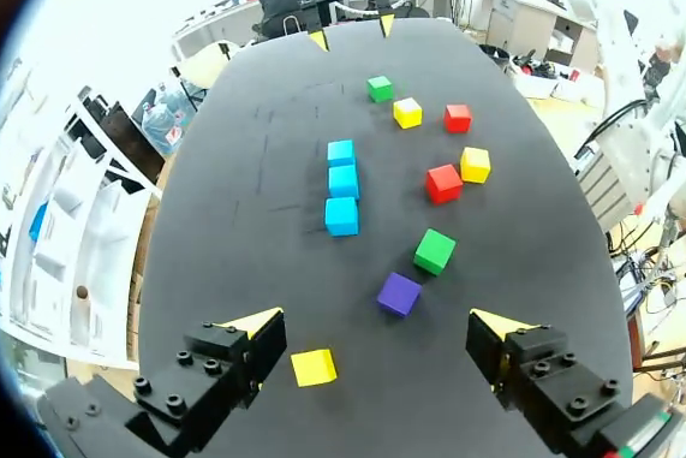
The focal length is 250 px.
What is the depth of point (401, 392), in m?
0.20
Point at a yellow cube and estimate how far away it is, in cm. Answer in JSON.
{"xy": [475, 160], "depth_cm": 27.6}
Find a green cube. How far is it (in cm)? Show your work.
Pixel: (434, 250)
Edge pixels: (420, 245), (449, 259)
Apparent size = √((449 - 420)² + (259 - 245)²) = 32 px
Actual size ≈ 3.1 cm
Depth = focal length · actual size / apparent size = 250 · 3.1 / 32 = 24.2 cm
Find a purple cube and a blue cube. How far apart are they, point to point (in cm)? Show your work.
Purple cube: at (400, 292), depth ≈ 21.4 cm
Blue cube: at (341, 214), depth ≈ 25.4 cm
Gap in the image plane ≈ 8.9 cm
Depth gap = 25.4 - 21.4 = 4.0 cm
Total distance = √(gap in the image plane² + depth gap²) = √(8.9² + 4.0²) = 9.8 cm
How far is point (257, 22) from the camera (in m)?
2.06
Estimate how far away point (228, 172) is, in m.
0.33
